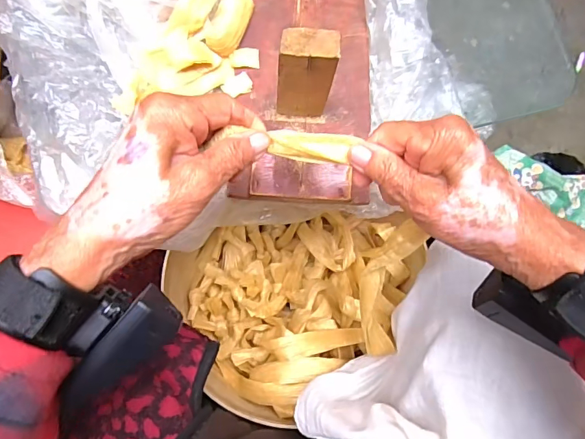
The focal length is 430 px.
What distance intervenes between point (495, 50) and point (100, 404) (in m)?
0.95

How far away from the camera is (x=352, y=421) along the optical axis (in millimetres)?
351

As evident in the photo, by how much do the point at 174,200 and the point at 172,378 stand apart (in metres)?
0.22

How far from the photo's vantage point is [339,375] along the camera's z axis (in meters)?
0.43

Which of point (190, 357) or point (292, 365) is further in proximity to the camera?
point (292, 365)

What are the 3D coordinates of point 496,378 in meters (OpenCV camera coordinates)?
(0.153, 0.119, 0.318)

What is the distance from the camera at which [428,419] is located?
1.049 ft

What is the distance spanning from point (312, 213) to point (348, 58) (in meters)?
0.14

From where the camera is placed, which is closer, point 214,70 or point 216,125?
point 216,125

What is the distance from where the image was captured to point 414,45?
1.153 ft

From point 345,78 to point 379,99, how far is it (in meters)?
0.04

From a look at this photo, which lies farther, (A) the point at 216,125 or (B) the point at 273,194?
(B) the point at 273,194

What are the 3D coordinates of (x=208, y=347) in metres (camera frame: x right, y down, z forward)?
(-0.080, 0.121, 0.403)

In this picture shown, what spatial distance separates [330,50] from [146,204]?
0.15 metres

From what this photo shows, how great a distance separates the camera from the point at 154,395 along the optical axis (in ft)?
1.11

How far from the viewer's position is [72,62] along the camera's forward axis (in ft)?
1.20

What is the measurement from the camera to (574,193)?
696 millimetres

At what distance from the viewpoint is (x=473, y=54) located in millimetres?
916

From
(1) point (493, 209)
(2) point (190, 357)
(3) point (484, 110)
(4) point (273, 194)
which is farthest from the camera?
(3) point (484, 110)

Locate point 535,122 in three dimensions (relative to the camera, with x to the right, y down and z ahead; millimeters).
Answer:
(486, -194, 852)

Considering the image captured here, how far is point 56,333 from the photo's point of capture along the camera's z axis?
0.20 meters

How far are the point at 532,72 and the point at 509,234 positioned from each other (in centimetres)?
79.2

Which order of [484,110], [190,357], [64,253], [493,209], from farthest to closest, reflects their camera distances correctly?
[484,110] → [190,357] → [493,209] → [64,253]
